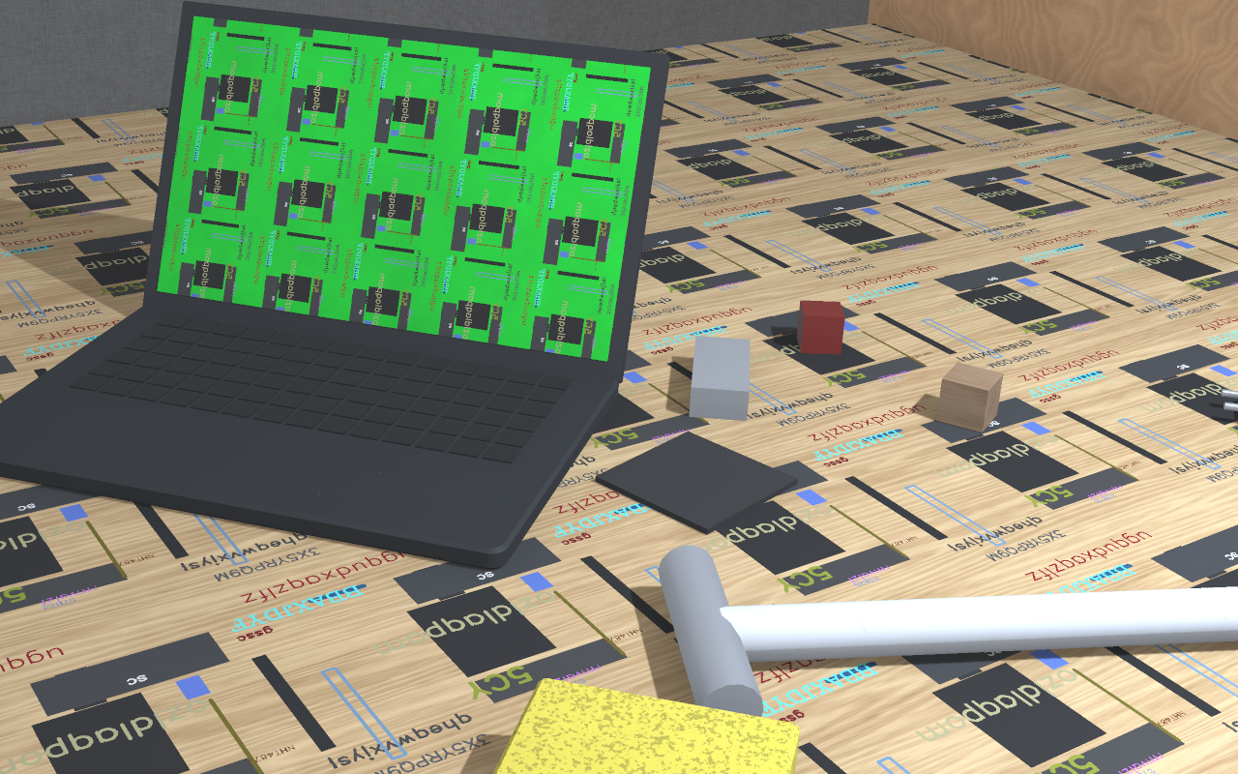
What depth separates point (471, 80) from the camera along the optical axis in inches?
38.50

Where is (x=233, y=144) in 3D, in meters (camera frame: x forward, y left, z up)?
(1.015, 0.240, 0.151)

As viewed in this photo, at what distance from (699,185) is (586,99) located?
380mm

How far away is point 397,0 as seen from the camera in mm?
3947

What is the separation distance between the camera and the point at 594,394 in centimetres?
94.0

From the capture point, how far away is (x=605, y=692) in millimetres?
650

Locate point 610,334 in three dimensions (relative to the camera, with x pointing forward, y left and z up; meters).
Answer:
(0.960, 0.005, 0.031)

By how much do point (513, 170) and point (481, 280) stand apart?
6.8cm

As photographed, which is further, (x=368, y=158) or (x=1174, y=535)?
(x=368, y=158)

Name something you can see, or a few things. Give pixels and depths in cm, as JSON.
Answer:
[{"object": "cube", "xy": [820, 327], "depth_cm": 102.8}]

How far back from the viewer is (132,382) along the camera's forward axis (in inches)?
36.45

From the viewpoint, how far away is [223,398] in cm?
91.5

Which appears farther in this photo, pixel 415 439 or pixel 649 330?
pixel 649 330

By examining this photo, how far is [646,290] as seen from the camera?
1119 mm

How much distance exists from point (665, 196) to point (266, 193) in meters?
0.389

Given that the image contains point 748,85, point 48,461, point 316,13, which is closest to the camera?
point 48,461

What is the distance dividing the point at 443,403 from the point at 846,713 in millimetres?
324

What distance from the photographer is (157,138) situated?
54.41 inches
